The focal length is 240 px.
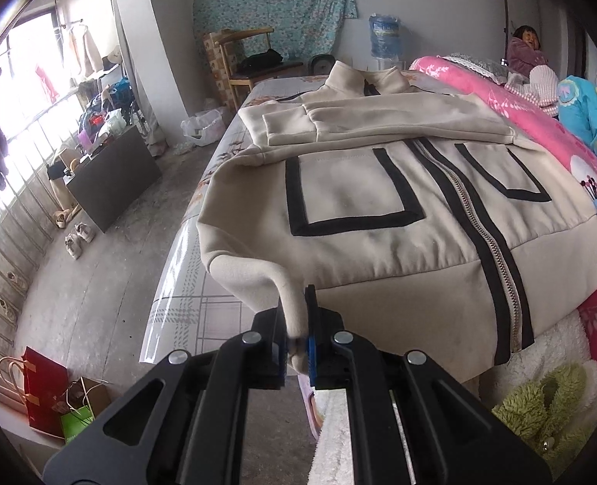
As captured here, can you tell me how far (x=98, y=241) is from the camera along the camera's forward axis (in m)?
1.032

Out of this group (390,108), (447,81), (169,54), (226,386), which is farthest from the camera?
(169,54)

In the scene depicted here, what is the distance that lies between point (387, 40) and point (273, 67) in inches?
38.74

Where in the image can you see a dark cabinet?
[111,178]

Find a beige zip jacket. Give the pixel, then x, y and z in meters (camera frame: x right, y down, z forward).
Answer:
(373, 205), at (0.067, -0.033, 0.203)

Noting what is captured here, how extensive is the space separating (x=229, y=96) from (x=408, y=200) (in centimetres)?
186.6

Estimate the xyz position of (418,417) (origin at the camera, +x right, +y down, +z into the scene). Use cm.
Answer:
(3.4, 5.0, 4.7)

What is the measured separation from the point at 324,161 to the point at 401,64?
6.238ft

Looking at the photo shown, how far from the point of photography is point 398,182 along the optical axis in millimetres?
211

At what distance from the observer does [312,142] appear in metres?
0.277

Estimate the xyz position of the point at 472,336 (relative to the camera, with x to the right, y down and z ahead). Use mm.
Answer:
(121, 67, 123)

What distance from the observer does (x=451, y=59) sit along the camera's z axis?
0.568 metres

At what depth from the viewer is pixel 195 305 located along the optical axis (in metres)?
0.172

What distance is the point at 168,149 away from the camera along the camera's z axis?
5.143 ft

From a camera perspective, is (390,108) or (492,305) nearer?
(492,305)

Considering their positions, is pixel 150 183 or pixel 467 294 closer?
pixel 467 294

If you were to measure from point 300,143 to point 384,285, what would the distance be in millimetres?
206

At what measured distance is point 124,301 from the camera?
0.757 m

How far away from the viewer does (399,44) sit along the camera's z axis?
1252 millimetres

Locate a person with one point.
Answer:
[527, 47]
